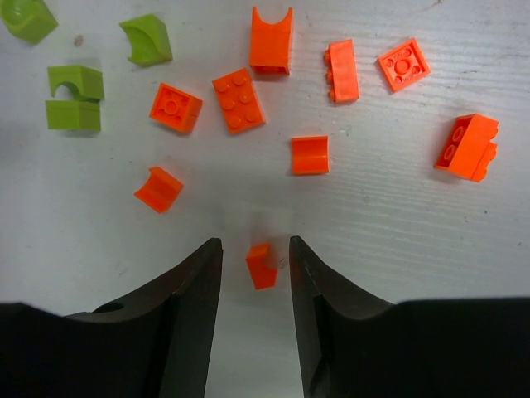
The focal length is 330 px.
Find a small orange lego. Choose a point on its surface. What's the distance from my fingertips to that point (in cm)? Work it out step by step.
Where the fingertips would meet: at (255, 243), depth ≈ 14.9 cm
Small orange lego: at (262, 265), depth ≈ 15.5 cm
Ahead = object depth - fingertip depth = 15.5 - 14.9 = 0.6 cm
Right of the fingertips ≈ 0.3 cm
Down from the fingertips ≈ 1.1 cm
Distance = √(ahead² + right² + down²) = √(0.6² + 0.3² + 1.1²) = 1.3 cm
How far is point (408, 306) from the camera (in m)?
0.033
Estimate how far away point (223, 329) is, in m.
0.170
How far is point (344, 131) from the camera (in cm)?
14.5
